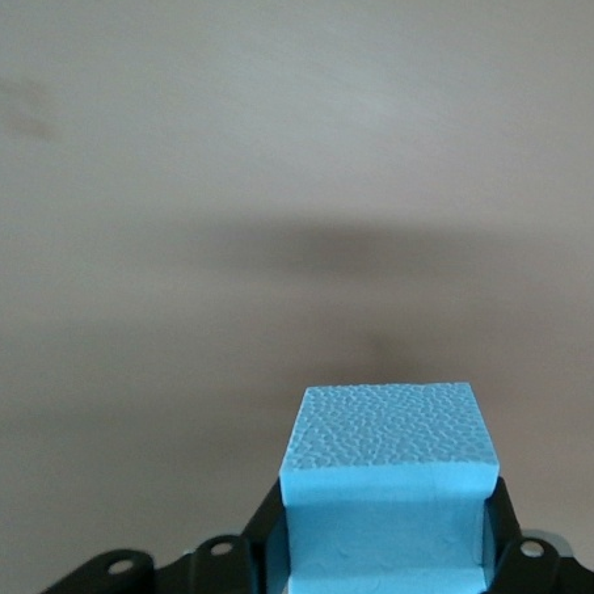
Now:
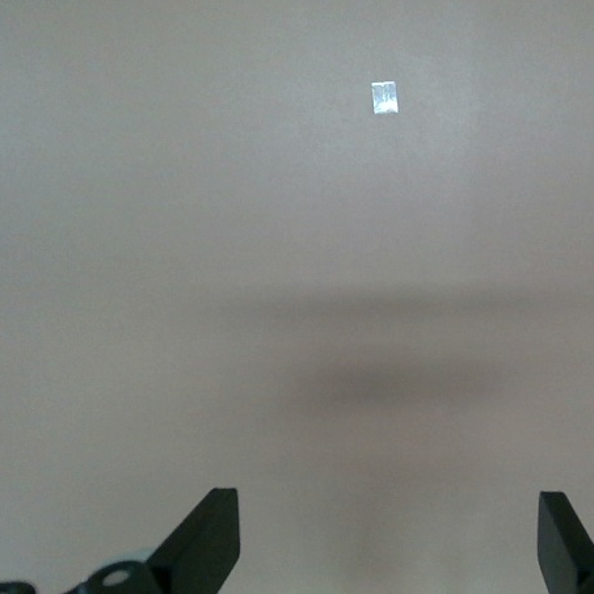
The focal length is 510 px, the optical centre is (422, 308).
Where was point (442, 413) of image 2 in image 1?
out of view
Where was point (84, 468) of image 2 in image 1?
out of view
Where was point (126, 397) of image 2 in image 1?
out of view
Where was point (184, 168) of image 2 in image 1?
out of view
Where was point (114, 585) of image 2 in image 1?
on the gripper
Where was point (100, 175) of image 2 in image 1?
out of view
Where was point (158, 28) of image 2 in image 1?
out of view
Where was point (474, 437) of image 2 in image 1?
out of view
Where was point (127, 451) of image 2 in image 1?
out of view
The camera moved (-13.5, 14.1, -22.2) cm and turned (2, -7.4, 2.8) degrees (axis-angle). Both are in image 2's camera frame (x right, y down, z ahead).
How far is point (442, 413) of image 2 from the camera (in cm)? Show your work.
Match in image 1: out of view, so can't triangulate
Estimated depth ≈ 60.1 cm
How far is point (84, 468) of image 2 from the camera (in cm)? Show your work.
Match in image 1: out of view, so can't triangulate
Estimated depth ≈ 60.4 cm
